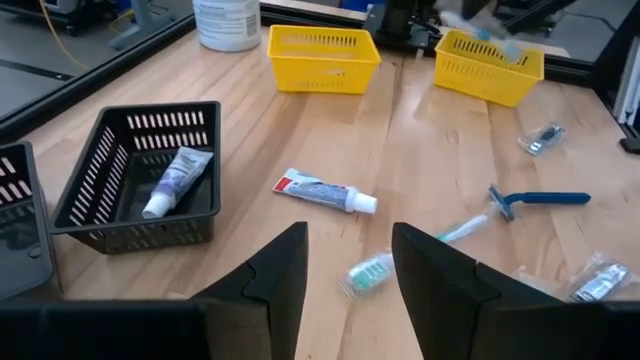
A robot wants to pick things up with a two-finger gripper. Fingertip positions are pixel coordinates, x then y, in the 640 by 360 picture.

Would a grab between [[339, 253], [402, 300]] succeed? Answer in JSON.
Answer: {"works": true}

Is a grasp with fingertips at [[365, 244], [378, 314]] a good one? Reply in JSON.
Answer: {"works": true}

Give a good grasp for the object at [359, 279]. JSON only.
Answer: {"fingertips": [[356, 258], [386, 299]]}

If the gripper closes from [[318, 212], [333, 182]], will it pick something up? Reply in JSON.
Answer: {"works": true}

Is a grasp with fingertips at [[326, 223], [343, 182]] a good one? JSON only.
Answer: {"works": true}

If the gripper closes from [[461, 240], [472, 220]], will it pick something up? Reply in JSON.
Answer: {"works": false, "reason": "too_narrow"}

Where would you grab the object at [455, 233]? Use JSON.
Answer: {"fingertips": [[453, 219], [477, 243]]}

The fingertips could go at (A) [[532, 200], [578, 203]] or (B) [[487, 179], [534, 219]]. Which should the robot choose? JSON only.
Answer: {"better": "B", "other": "too_narrow"}

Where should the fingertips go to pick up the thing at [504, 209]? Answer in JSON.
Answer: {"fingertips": [[539, 189], [562, 216]]}

